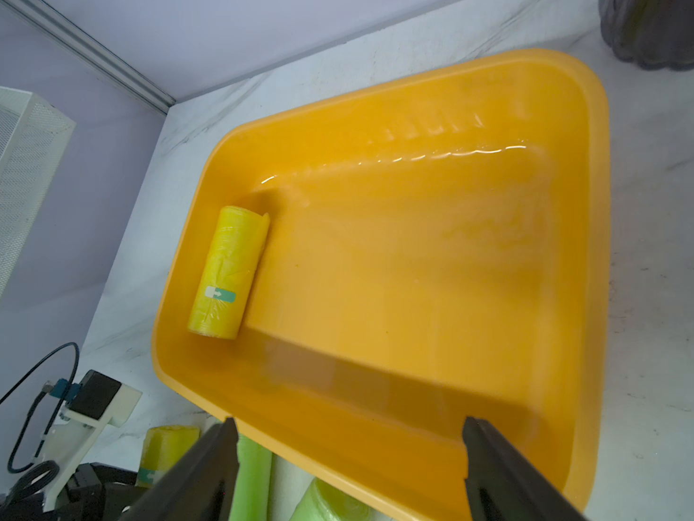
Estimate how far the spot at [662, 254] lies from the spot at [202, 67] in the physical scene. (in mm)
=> Approx. 649 mm
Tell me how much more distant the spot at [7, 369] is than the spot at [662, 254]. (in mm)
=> Approx. 347 mm
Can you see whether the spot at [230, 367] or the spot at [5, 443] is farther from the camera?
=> The spot at [5, 443]
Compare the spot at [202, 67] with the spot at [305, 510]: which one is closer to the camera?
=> The spot at [305, 510]
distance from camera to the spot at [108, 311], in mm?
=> Approx. 537 mm
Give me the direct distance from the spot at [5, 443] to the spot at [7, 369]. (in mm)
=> Approx. 120 mm
